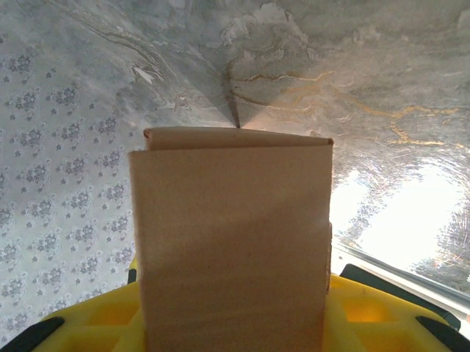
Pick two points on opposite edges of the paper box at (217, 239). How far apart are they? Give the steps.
True size ≈ 4.1 cm
Endpoints: (136, 239), (330, 239)
Apparent size = 330 - 136 = 194 px
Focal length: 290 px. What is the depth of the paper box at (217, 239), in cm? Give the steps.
Distance from the camera = focal length · true size / apparent size = 290 · 4.1 / 194 = 6.1 cm
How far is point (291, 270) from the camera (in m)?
0.063
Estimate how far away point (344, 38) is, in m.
0.077
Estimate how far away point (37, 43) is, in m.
0.423
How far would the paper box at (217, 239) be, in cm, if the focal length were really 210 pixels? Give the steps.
Distance from the camera = focal length · true size / apparent size = 210 · 4.1 / 194 = 4.4 cm
